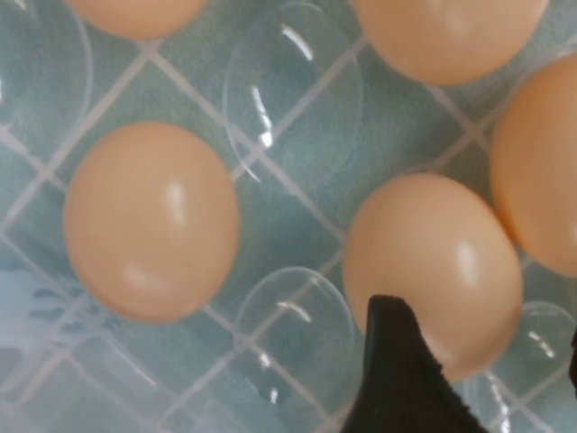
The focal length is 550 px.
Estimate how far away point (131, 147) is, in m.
0.128
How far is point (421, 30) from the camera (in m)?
0.116
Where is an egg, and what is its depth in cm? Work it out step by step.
Location: (432, 270)
Edge pixels: (352, 224), (519, 318)
Size in the image = √((519 − 352)² + (318 − 224)²) = 192 px
True size ≈ 4.6 cm
Distance from the camera = focal length × true size ÷ size in the image = 550 × 4.6 ÷ 192 = 13.2 cm
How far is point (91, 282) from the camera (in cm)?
13.1
